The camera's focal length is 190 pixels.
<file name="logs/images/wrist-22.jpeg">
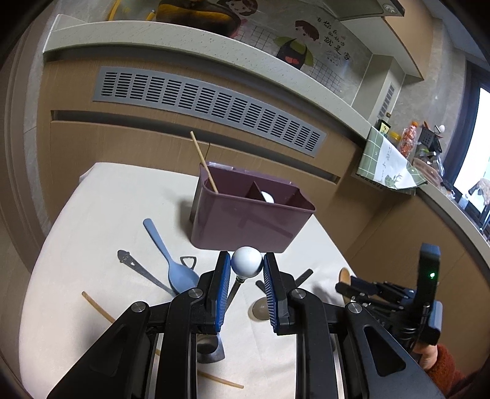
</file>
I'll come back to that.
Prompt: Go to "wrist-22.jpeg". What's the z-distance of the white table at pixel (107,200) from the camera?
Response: The depth is 10.6 inches.

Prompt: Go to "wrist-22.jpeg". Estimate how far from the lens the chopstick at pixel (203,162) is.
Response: I'd estimate 10.5 inches.

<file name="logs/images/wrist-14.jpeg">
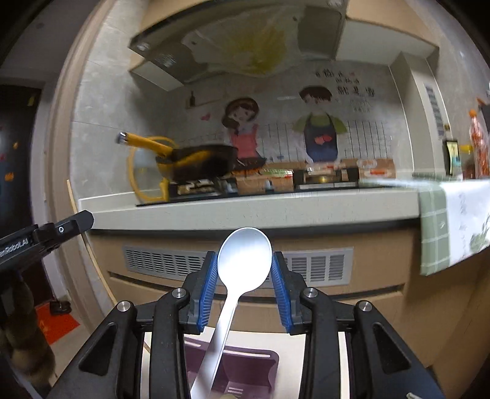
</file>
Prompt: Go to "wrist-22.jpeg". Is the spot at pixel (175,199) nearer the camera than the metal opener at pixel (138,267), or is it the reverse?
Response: Looks like the metal opener at pixel (138,267).

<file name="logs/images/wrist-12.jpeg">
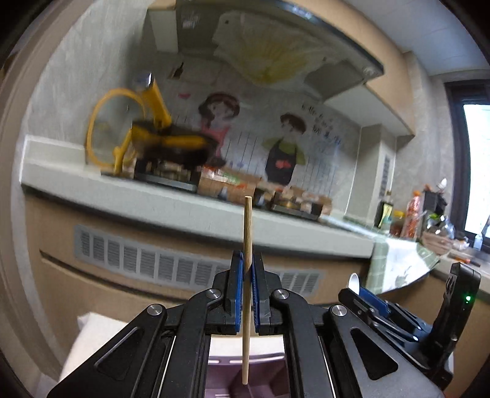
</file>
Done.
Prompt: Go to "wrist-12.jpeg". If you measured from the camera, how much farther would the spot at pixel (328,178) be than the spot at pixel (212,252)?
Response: 27.4 inches more distance.

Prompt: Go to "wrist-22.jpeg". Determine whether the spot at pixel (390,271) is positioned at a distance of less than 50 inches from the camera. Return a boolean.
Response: True

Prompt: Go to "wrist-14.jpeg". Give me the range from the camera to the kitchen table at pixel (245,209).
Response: 13.0 inches from the camera.

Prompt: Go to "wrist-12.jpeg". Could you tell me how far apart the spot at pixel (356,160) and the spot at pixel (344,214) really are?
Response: Roughly 14.7 inches.

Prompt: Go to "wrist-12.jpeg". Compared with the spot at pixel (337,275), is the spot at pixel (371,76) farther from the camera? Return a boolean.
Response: True

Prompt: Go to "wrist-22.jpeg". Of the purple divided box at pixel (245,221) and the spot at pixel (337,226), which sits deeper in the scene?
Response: The spot at pixel (337,226), I'd say.

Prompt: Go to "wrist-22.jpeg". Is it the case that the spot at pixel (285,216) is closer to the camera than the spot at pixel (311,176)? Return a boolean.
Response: True

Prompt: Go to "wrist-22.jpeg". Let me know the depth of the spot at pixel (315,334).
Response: It's about 2.0 inches away.

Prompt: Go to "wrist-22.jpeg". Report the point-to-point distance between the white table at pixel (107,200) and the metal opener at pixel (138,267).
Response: Straight line: 6.0 inches.

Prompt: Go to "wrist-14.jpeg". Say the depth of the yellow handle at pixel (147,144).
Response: It's about 17.2 inches away.

